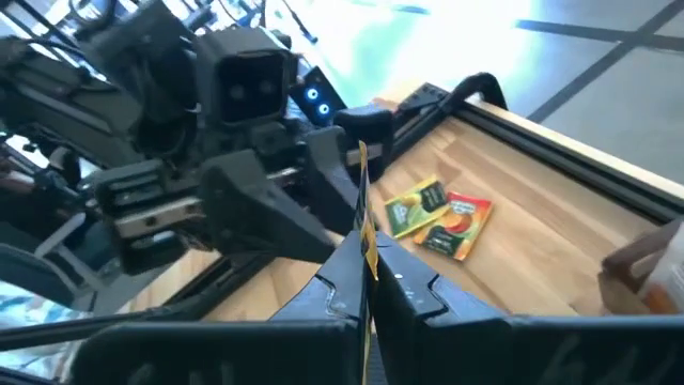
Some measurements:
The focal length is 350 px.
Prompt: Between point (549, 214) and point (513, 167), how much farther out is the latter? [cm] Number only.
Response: 5.7

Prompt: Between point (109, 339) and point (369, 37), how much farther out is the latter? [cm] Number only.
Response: 294.9

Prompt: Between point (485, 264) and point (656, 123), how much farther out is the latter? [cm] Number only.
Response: 80.3

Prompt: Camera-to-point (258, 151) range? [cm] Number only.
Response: 20.7

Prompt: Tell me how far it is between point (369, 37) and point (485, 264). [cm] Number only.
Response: 298.9

